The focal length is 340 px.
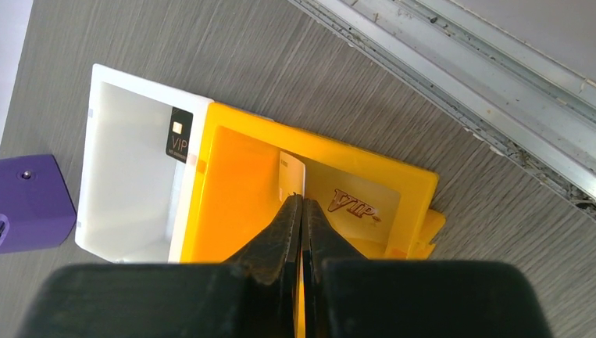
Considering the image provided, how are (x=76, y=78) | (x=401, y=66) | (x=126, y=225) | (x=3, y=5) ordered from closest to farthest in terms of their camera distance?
1. (x=401, y=66)
2. (x=126, y=225)
3. (x=76, y=78)
4. (x=3, y=5)

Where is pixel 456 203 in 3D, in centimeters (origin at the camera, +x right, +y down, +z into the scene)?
(9.0, 2.0, 18.9)

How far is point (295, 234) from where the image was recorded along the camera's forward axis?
99 mm

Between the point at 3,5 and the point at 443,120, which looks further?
the point at 3,5

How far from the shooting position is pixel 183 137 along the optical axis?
282mm

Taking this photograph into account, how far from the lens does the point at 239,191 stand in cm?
20.3

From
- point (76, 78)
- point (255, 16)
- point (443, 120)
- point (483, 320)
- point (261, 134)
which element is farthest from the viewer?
point (76, 78)

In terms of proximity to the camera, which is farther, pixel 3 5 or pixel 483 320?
pixel 3 5

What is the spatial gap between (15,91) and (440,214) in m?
0.617

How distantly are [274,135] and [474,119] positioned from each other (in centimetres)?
12.1

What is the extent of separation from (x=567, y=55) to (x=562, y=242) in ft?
0.371

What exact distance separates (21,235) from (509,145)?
50.5 cm

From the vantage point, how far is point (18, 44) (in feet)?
1.653

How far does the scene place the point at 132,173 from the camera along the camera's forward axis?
280mm

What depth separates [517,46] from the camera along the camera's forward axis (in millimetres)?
208

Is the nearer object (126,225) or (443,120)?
(443,120)

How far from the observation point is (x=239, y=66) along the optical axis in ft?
0.887

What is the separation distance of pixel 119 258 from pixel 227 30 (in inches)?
8.35

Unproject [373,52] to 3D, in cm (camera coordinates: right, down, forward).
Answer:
(5.2, -8.0, 22.9)

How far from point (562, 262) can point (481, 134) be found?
0.075 m

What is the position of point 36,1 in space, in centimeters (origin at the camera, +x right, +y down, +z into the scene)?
(-35.0, -22.4, 45.6)

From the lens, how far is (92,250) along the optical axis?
274 mm

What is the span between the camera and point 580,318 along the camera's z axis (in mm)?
161
